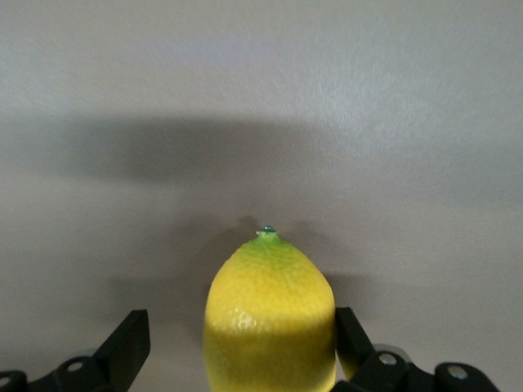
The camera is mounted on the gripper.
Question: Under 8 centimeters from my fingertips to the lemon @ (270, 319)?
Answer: Yes.

